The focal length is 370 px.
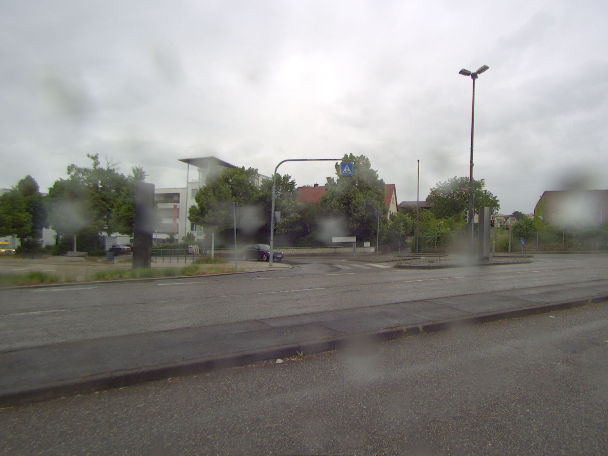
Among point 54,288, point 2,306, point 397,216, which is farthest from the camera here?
point 397,216

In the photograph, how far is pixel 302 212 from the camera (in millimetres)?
51632

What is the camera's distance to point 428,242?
4245cm

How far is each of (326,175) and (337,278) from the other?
3408 cm

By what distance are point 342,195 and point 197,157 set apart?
36.9 meters

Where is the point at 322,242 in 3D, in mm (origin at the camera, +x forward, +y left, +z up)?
(46537, -2302, -1699)

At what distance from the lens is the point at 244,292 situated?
8990mm

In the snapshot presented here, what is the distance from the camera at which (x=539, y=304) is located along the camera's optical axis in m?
7.05

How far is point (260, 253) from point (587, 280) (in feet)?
79.3

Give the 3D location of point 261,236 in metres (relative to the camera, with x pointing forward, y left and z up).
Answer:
(49.54, 5.54, -1.09)

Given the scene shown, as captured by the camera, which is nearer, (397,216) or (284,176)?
(397,216)

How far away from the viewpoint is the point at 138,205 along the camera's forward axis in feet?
74.4

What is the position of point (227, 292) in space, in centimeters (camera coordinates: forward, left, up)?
(895, 180, -148)

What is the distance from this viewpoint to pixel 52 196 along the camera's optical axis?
56.2 meters

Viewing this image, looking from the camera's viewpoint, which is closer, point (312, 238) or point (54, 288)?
point (54, 288)

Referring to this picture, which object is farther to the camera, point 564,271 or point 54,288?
point 564,271

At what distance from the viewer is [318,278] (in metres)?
11.9

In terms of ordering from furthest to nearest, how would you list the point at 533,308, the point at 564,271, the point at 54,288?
the point at 564,271
the point at 54,288
the point at 533,308

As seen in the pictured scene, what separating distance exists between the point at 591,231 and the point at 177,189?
2736 inches

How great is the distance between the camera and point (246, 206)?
1950 inches

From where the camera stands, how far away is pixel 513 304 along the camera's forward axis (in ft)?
22.9

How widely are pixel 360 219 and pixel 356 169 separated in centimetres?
570

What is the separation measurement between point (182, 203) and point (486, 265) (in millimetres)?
70383
